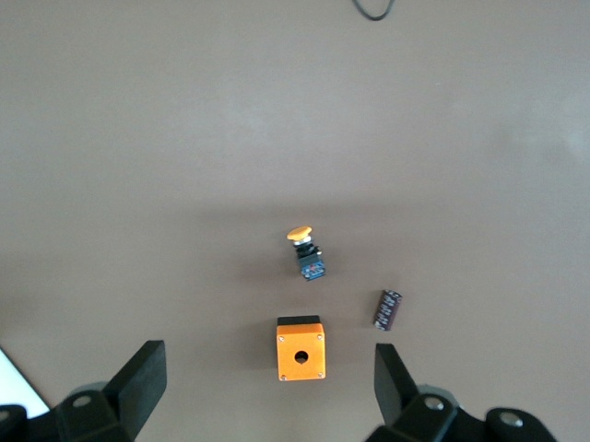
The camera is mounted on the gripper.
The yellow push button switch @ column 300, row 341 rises 0.062 m from the table.
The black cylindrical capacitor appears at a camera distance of 0.578 m.
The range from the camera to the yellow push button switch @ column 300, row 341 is 0.541 m.
